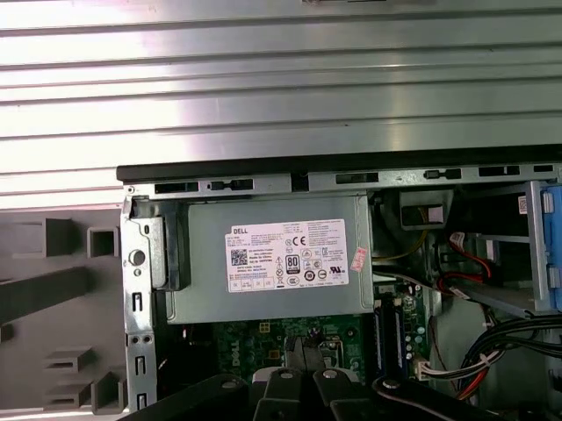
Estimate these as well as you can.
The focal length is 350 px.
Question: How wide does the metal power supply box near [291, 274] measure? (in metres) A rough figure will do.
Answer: Around 0.08m, I'd say.

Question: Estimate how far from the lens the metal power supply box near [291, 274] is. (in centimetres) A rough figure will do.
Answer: I'd estimate 22cm.

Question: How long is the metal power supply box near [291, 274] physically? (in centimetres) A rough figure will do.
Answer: Approximately 12cm.

